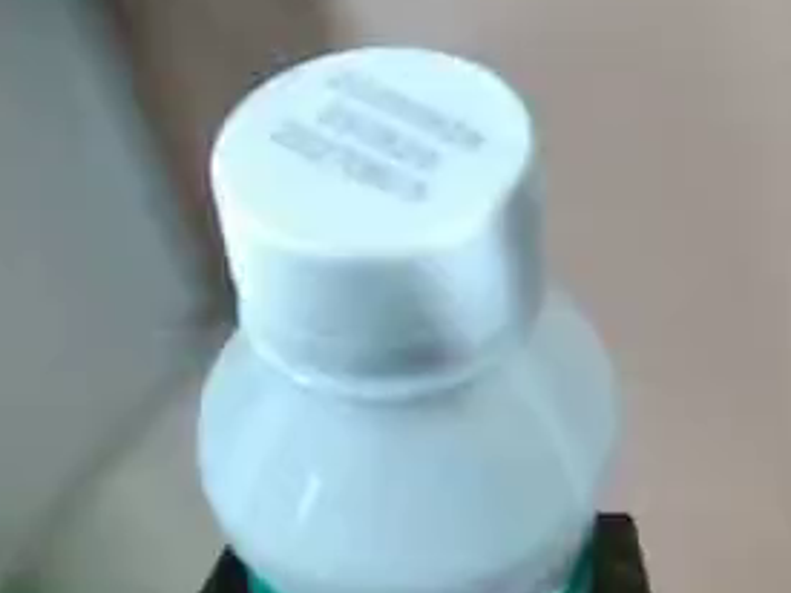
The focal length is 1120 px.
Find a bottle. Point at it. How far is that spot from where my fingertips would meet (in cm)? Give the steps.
Where the fingertips would meet: pixel (443, 559), depth ≈ 15.6 cm
Bottle: pixel (407, 407), depth ≈ 10.1 cm
Forward = object depth - fingertip depth = 10.1 - 15.6 = -5.5 cm
Right of the fingertips ≈ 0.0 cm
Down from the fingertips ≈ -3.3 cm
Straight-line distance = √(forward² + right² + down²) = √((-5.5)² + 0.0² + (-3.3)²) = 6.4 cm
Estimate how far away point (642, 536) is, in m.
0.333
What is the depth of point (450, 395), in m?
0.102
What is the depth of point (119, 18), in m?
0.301
